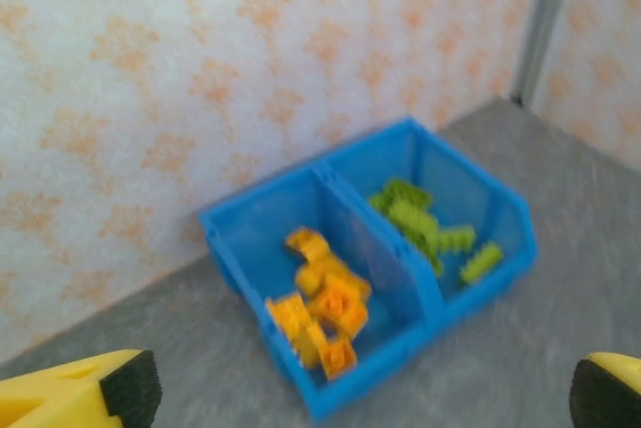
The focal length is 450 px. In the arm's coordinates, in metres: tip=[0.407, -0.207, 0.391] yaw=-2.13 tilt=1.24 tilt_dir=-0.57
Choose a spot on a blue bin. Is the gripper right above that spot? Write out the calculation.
Blue bin: at (378, 358)
Where the gripper would land: below the image
Offset right in the image ≈ 0.015 m
Offset up in the image ≈ 0.160 m
Image right, in the arm's axes = (cos(yaw), sin(yaw)) = (cos(-2.13), sin(-2.13)) = (-0.531, -0.848)
Image up, in the arm's axes = (-sin(yaw), cos(yaw)) = (0.848, -0.531)
Move = offset right × image right + offset up × image up = 0.015 × (-0.531, -0.848) + 0.160 × (0.848, -0.531) = (0.128, -0.098) m
Target = tip + move = (0.407, -0.207) + (0.128, -0.098) = (0.535, -0.305) m
Distance to move = √(0.128² + (-0.098)²) = 0.161 m
Lined up (within 0.02 m)? 0.161 ≥ 0.02, so no
